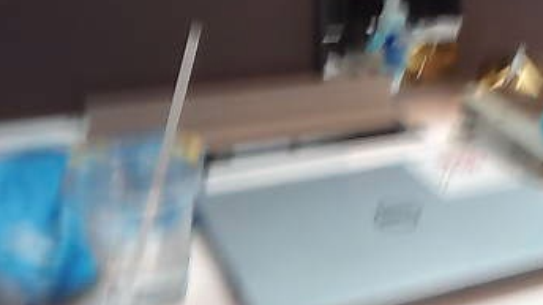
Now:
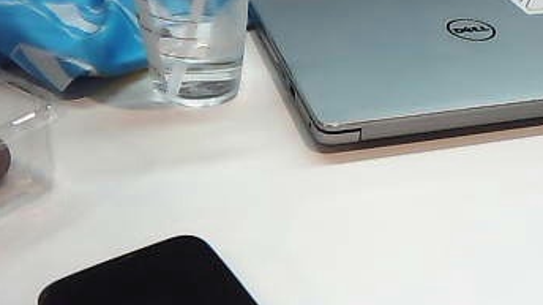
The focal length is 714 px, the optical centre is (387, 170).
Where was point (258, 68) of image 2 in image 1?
[204, 267]
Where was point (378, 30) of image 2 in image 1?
[313, 222]
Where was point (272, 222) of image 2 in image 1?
out of view
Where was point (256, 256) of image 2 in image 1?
out of view
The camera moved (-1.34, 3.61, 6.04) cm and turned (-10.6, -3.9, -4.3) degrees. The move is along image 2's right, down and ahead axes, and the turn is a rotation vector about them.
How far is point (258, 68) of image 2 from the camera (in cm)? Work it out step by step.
In image 1: (204, 267)
Lens distortion: small
Without the rotation = (204, 267) rotated by (10.6, 3.9, 4.3) degrees = (254, 122)
Shift in y = 122 − 68 = 54 px
Pixels from centre = 122 − 170 = -48 px
Depth = (focal length × move down − pixels from centre × move ahead) ÷ shift = (714 × 3.61 − (-48) × 6.04) ÷ 54 = (2577.54 − (-289.92)) ÷ 54 = 2867.46 ÷ 54 = 53.1 cm
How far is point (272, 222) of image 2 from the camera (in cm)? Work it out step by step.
In image 1: out of view, so can't triangulate
Estimated depth ≈ 40.1 cm
